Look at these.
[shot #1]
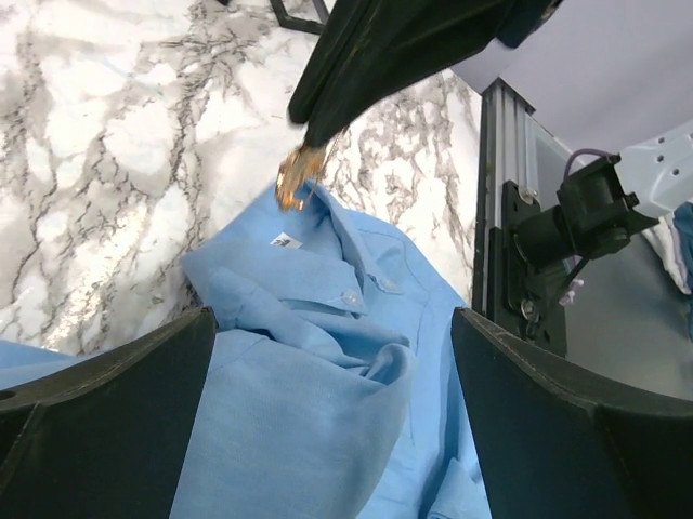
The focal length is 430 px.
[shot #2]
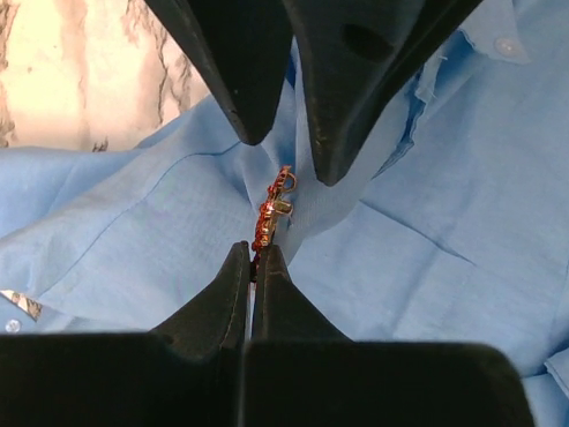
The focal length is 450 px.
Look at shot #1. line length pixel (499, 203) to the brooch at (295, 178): 45 centimetres
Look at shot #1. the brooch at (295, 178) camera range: 16 centimetres
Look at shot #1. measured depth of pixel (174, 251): 28 centimetres
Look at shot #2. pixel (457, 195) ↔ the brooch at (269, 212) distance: 17 centimetres
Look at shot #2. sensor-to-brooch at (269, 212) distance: 14 centimetres
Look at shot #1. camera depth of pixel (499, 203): 55 centimetres
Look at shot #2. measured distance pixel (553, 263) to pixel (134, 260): 23 centimetres
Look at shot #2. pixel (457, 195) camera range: 27 centimetres
